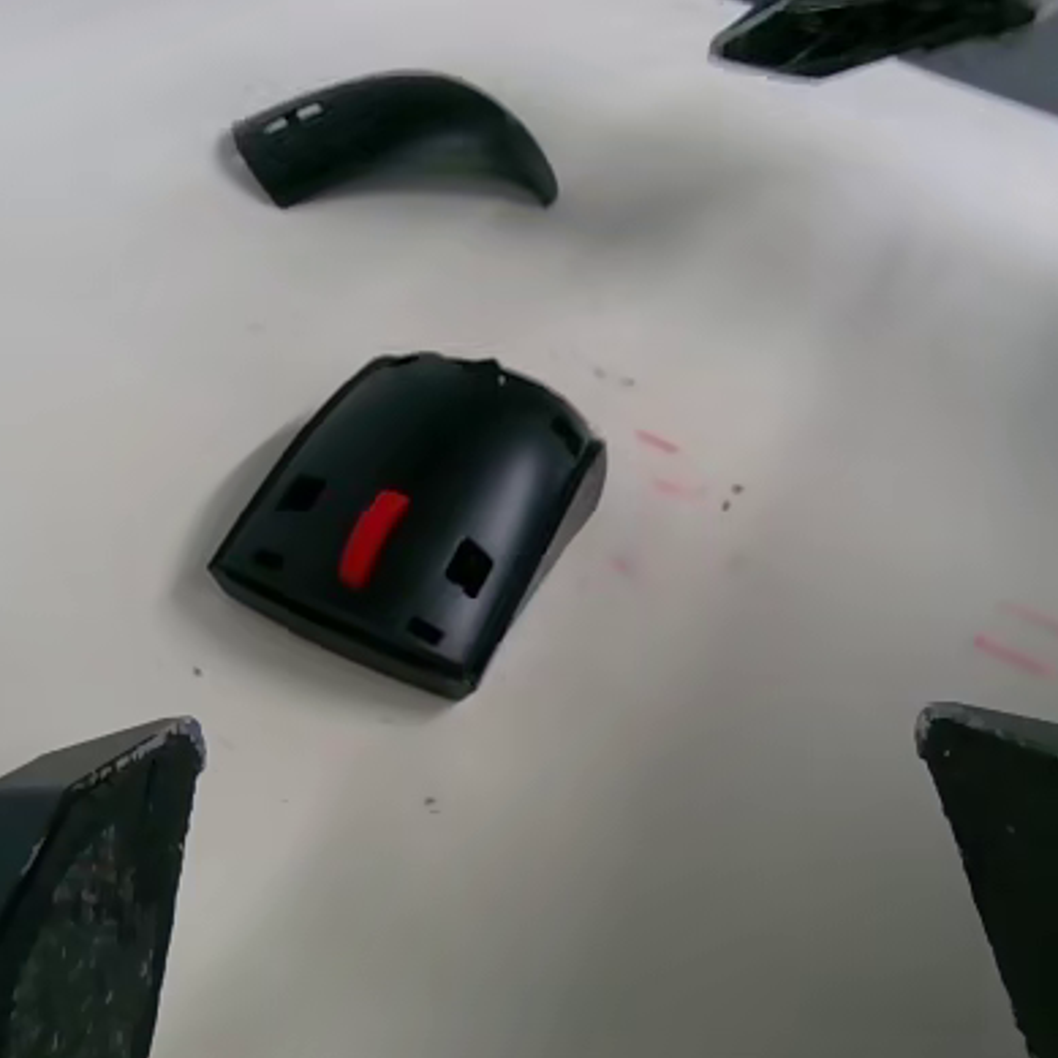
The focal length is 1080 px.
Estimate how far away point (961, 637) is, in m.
0.25
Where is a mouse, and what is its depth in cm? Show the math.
Position in the image: (417, 512)
Endpoints: (298, 433), (535, 587)
Size in the image = sqrt((535 - 298)^2 + (587 - 433)^2) = 283 px
Actual size: about 5.8 cm
Distance = focal length * actual size / size in the image = 1080 * 5.8 / 283 = 22.1 cm
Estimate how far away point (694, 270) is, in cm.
35.7
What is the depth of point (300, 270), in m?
0.30
